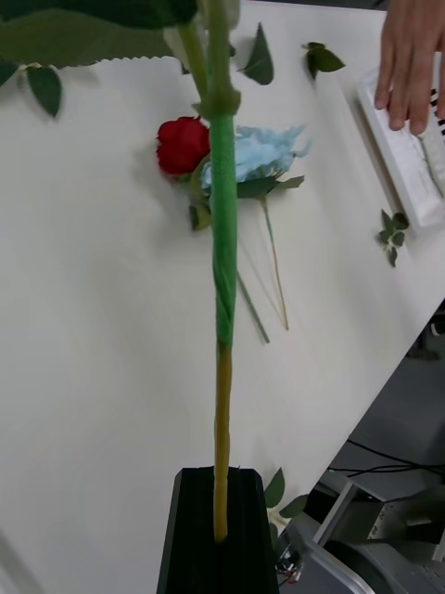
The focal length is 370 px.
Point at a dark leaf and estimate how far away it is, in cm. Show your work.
Pixel: (46, 87)
Edge pixels: (34, 94), (60, 86)
Size in the image = √((60 − 34)² + (94 − 86)²) = 27 px
Real size ≈ 2.8 cm
Depth = focal length × real size / size in the image = 370 × 2.8 / 27 = 38.4 cm
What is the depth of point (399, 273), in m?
0.787
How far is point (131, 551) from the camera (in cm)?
36.4
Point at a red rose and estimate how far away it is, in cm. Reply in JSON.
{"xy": [183, 145], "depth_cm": 41.9}
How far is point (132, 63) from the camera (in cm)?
46.0
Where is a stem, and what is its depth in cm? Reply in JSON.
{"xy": [286, 327], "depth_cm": 54.7}
